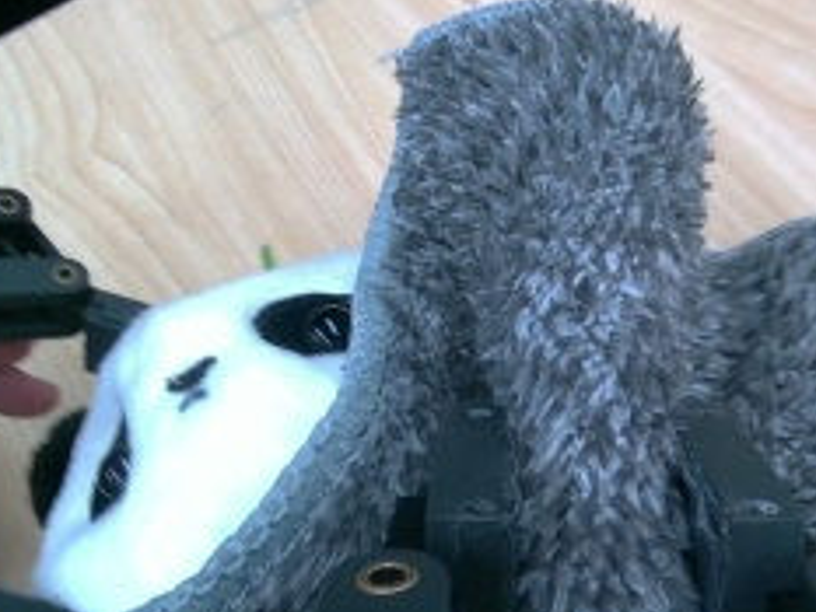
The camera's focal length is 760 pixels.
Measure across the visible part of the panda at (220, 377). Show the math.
Real size ≈ 8.1 cm
Edge pixels: (52, 598), (311, 259)
Size in the image = √((311 − 52)² + (598 − 259)²) = 427 px
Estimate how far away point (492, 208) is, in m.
0.113
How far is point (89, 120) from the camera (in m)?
0.308
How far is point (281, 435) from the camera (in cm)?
12.1
